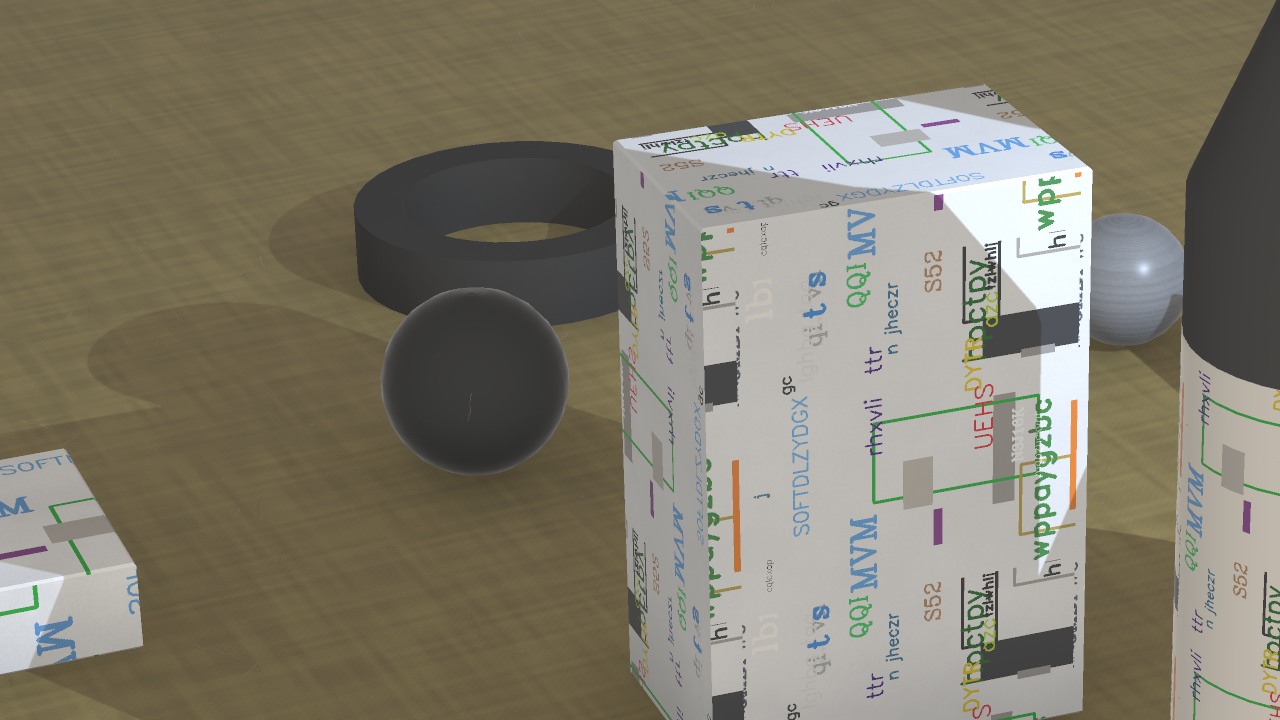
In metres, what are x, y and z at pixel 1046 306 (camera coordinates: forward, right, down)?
(1.037, 0.104, -0.014)

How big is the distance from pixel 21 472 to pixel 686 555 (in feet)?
0.768

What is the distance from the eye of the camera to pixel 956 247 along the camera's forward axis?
102.1 cm

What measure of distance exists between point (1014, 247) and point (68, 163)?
54.8cm

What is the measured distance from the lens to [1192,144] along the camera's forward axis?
4.814ft

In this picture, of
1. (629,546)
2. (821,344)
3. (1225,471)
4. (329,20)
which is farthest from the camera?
(329,20)

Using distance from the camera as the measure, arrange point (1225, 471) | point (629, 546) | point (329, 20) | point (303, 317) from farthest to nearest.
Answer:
point (329, 20), point (303, 317), point (629, 546), point (1225, 471)

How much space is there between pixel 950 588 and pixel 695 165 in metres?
0.130

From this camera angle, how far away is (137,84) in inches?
61.25

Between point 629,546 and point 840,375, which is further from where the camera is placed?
point 629,546

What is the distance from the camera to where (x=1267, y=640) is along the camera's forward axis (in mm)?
943

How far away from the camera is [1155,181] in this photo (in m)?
1.436

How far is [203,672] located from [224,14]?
552 millimetres

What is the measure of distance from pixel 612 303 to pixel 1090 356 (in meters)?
0.159

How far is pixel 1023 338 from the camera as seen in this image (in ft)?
3.405

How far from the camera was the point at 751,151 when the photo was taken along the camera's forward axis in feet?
3.418

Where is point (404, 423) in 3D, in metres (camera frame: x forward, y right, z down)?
(1.213, -0.070, 0.019)

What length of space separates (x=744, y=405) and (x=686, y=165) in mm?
65

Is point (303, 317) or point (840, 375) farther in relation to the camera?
point (303, 317)

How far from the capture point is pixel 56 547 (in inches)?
44.79

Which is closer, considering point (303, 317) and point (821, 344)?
point (821, 344)

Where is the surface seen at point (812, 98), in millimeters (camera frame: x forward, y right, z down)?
(1521, 64, -98)

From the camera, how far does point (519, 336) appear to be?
1207 millimetres
